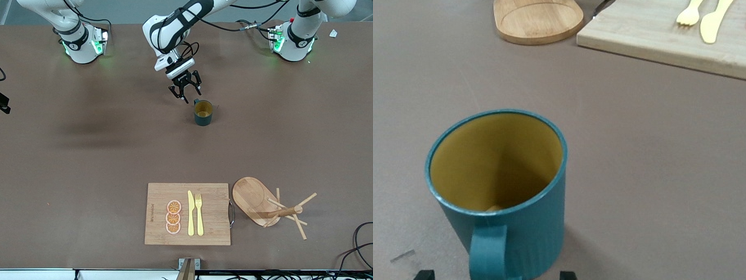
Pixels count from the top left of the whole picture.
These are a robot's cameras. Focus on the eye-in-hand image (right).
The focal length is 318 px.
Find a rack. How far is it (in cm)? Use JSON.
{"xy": [538, 12], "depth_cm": 51.2}
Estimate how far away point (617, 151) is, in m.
0.304
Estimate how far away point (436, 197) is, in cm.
16.9
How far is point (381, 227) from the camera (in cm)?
28.0
